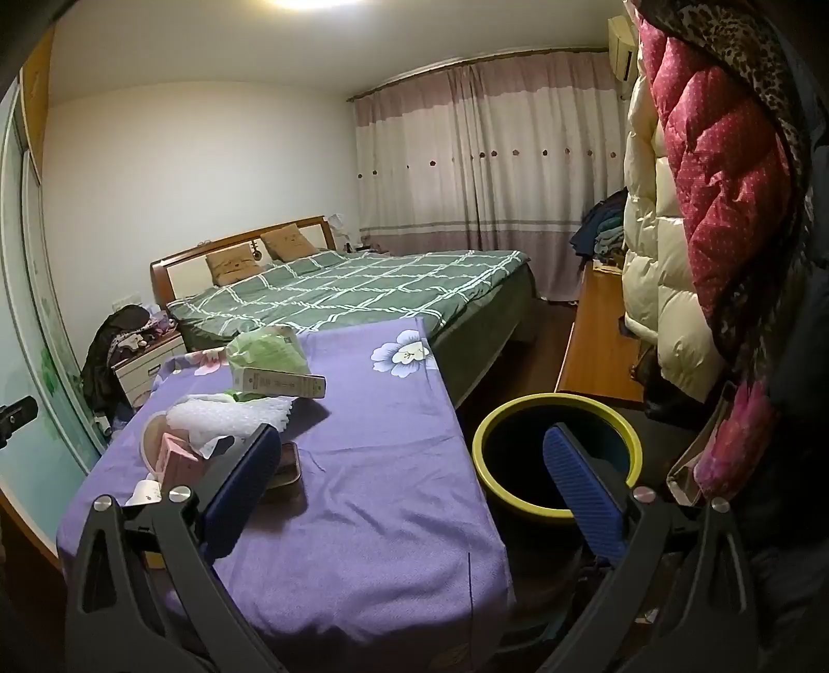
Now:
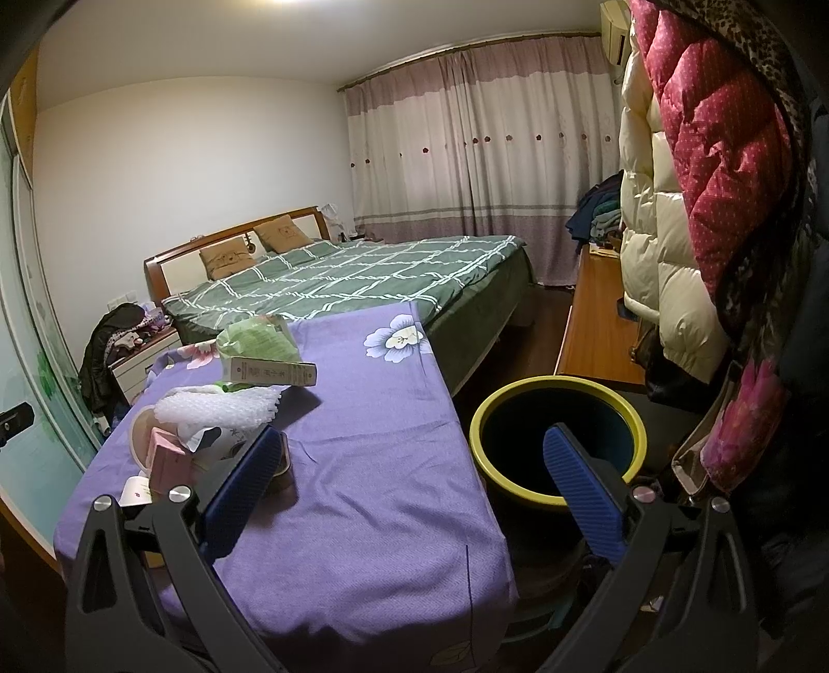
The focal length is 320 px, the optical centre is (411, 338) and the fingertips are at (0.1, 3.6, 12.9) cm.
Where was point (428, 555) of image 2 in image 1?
[432, 561]
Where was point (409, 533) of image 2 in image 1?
[414, 541]
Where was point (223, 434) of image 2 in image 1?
[236, 442]
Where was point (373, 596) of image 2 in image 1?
[379, 599]
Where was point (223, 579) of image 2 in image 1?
[228, 580]
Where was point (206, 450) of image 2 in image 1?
[219, 457]
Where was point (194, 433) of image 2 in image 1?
[207, 440]
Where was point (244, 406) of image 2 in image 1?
[257, 416]
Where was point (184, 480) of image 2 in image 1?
[187, 482]
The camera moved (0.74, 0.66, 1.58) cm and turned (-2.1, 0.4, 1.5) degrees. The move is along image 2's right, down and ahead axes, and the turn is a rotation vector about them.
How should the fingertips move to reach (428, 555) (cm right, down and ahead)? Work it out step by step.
In image 1: (432, 561)
Lens distortion: too large to triangulate
Estimated depth ≈ 19.9 cm
Right of the camera ≈ 1.3 cm
Down from the camera ≈ 16.3 cm
Offset = (right, down, depth) − fingertips = (1.3, 16.3, 19.9) − (0.1, 3.6, 12.9) = (1.2, 12.7, 7.0) cm
Would closing now pinch that exact spot? no
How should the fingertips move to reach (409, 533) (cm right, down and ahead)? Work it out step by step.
In image 1: (414, 541)
Lens distortion: too large to triangulate
Estimated depth ≈ 22.0 cm
Right of the camera ≈ -0.1 cm
Down from the camera ≈ 15.6 cm
Offset = (right, down, depth) − fingertips = (-0.1, 15.6, 22.0) − (0.1, 3.6, 12.9) = (-0.2, 12.0, 9.1) cm
Would closing now pinch that exact spot? no
